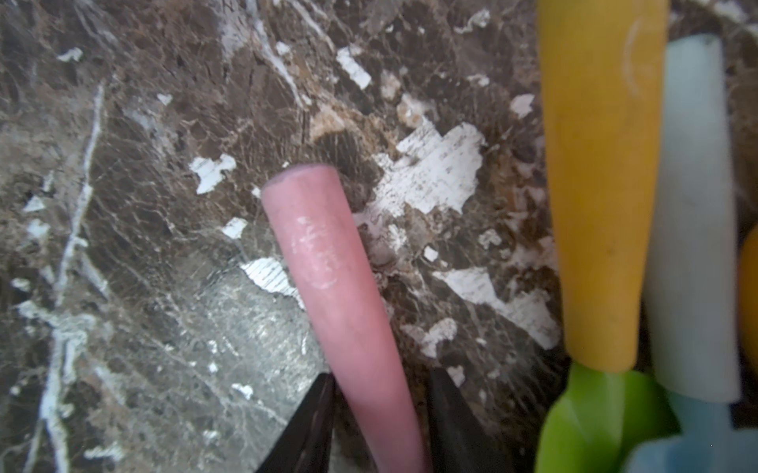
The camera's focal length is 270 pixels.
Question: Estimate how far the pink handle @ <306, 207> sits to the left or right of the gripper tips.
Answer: left 2.0 cm

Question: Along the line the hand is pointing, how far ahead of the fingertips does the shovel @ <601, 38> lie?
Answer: roughly 0.8 cm

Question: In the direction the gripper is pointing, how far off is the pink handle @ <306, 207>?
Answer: roughly 0.6 cm

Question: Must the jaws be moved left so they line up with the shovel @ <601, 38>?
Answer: nope

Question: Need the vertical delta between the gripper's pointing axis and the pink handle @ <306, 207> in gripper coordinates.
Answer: up 6.2 cm

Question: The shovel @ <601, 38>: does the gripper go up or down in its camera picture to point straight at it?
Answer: up

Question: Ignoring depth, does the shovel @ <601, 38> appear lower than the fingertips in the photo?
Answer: nope

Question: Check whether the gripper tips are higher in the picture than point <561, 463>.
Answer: yep

